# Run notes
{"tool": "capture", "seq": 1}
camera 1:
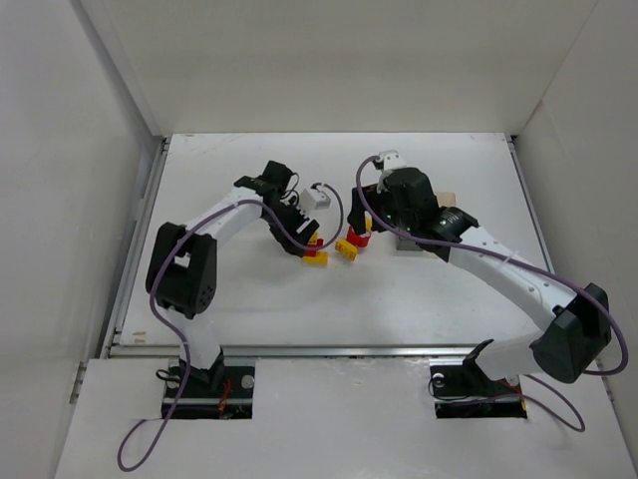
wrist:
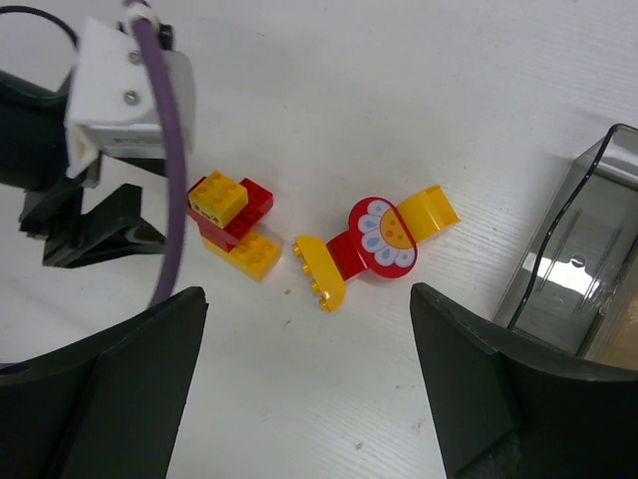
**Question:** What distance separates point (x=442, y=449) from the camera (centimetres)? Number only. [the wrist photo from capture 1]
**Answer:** 11

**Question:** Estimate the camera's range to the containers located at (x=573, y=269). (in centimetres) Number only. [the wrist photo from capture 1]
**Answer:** 31

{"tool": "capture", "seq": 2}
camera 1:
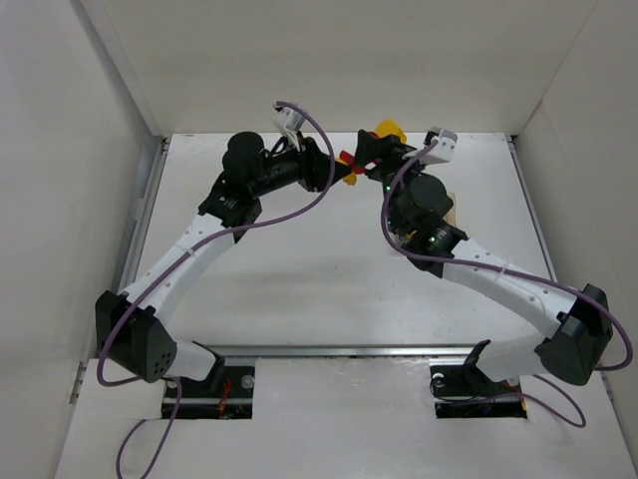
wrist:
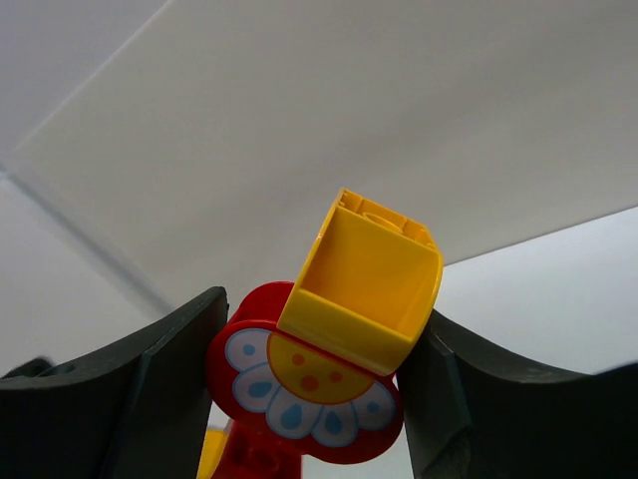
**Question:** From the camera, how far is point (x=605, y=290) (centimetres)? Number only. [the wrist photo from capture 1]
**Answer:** 30

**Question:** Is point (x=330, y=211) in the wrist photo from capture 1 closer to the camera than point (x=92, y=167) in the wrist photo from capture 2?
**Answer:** Yes.

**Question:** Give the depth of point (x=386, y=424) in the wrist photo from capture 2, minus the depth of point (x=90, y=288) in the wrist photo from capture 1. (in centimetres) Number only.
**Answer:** -29

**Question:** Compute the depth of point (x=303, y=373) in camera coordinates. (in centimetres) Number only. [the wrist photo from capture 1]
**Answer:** 35

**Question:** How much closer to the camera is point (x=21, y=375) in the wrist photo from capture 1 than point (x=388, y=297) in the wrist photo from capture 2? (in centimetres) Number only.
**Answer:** 3

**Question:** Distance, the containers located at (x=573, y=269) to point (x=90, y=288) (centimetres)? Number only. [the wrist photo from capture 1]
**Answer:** 44

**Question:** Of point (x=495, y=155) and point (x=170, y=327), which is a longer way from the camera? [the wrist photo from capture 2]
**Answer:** point (x=495, y=155)

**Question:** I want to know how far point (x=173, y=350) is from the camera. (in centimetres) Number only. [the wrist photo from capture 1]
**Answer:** 12

